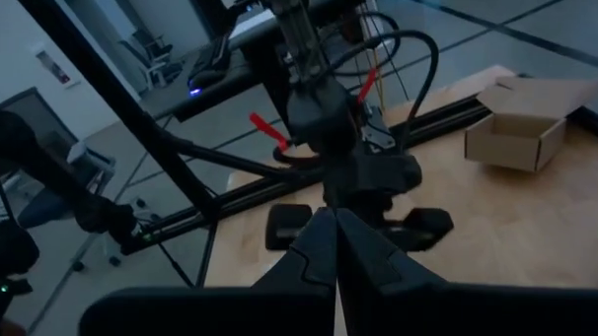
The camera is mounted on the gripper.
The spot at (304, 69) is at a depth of 13 inches.
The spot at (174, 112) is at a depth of 39 inches.
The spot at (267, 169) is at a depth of 27 inches.
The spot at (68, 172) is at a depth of 27 inches.
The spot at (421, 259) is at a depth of 18 inches.
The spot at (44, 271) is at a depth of 96 inches.
